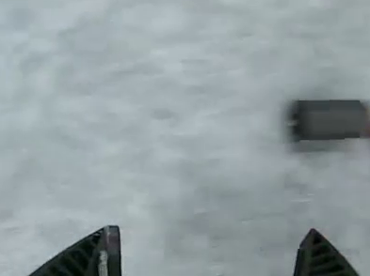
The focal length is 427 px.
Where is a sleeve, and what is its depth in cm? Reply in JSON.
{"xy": [329, 119], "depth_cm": 18.7}
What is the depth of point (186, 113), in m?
0.188
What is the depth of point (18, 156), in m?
0.181
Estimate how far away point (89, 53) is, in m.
0.180
